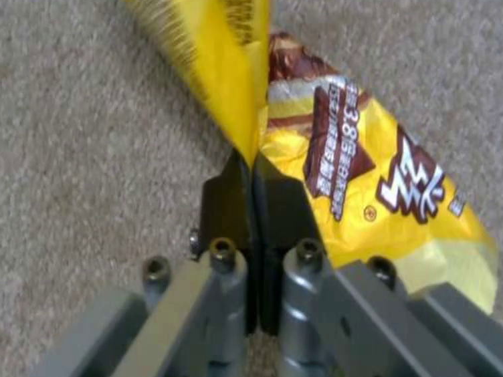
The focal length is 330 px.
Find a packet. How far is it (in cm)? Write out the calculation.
Pixel: (339, 152)
Edge pixels: (244, 159), (349, 80)
Size in pixels = √((349 - 244)² + (159 - 80)²) = 131 px
True size ≈ 4.8 cm
Distance = focal length × true size / size in pixels = 330 × 4.8 / 131 = 12.1 cm
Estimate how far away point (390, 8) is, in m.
0.144
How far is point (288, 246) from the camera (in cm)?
10.0
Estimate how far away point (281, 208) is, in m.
0.110
